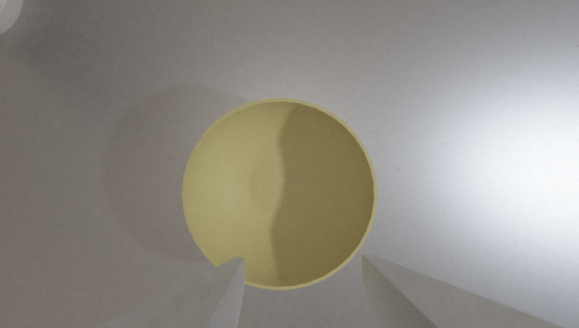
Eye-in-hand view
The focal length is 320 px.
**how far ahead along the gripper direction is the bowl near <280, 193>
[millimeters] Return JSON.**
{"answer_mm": 200}

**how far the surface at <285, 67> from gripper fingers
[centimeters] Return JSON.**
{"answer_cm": 23.6}

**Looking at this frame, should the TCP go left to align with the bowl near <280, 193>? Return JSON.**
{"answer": true}

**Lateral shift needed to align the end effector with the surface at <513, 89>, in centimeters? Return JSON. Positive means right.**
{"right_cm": 22.7}

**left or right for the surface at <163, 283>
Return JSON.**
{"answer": "left"}

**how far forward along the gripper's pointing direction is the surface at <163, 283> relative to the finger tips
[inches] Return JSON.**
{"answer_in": 7.9}

